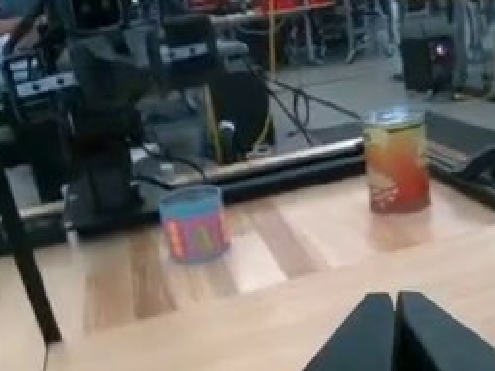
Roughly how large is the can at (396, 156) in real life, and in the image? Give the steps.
Real size ≈ 10.9 cm
Endpoints: (393, 109), (400, 211)
Apparent size = sqrt((400 - 393)^2 + (211 - 109)^2) = 102 px
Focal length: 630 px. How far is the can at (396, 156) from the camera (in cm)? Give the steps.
Distance = focal length * real size / apparent size = 630 * 10.9 / 102 = 67.3 cm
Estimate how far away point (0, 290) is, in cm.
62.1
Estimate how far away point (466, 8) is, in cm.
419.9
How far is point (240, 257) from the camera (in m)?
0.62
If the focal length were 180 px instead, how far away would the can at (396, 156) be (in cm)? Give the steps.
Distance = focal length * real size / apparent size = 180 * 10.9 / 102 = 19.2 cm
